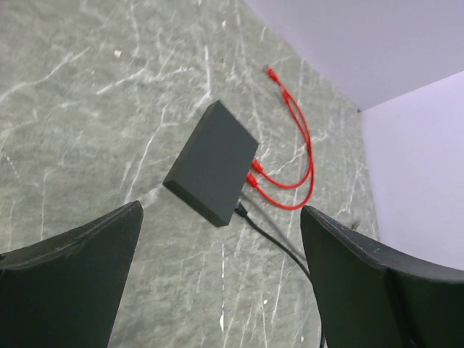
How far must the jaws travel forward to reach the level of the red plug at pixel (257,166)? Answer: 22.8 cm
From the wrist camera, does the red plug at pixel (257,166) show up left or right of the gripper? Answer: right
